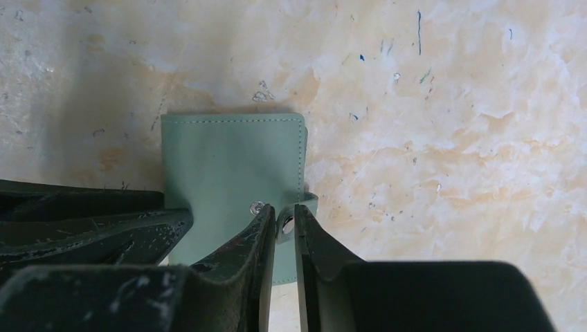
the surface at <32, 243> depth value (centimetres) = 8.5
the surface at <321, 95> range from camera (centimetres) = 17.5
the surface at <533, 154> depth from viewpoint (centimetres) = 22.2
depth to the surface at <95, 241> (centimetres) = 10.5
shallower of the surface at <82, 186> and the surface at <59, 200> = surface at <59, 200>
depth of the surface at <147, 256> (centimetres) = 13.4
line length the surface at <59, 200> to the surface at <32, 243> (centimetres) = 4.2
